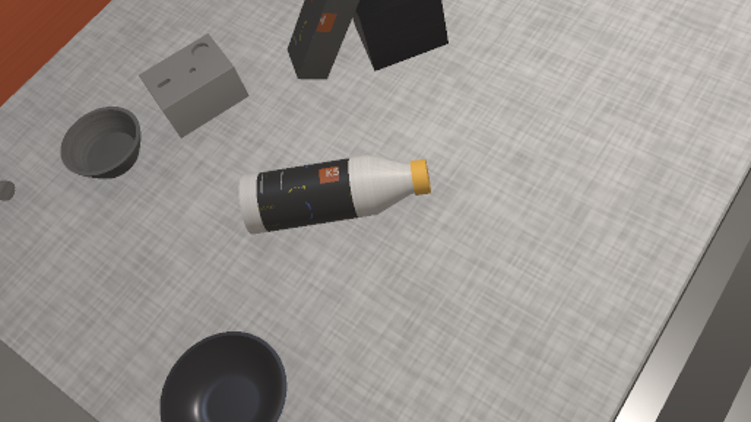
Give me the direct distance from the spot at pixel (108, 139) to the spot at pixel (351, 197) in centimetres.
27.7 centimetres
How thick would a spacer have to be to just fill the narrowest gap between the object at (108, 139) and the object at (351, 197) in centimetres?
12.0 centimetres
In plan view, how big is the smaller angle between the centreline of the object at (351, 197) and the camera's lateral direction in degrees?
4°
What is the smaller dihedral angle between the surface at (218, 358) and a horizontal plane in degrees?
48°
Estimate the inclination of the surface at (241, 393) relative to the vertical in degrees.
90°
